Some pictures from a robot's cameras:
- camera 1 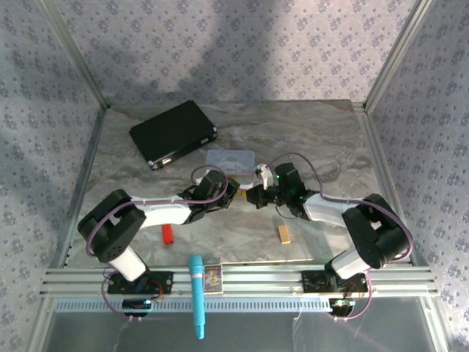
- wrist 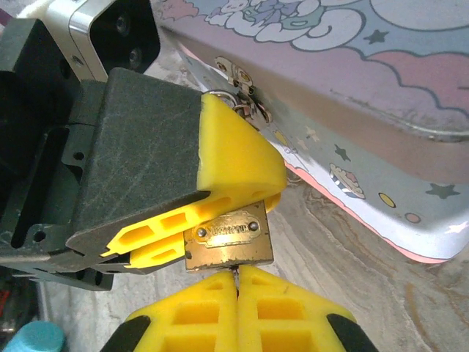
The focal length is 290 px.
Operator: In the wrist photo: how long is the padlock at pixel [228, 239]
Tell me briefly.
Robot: close to 29 mm
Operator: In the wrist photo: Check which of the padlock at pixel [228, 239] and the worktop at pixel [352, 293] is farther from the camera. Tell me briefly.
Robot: The worktop.
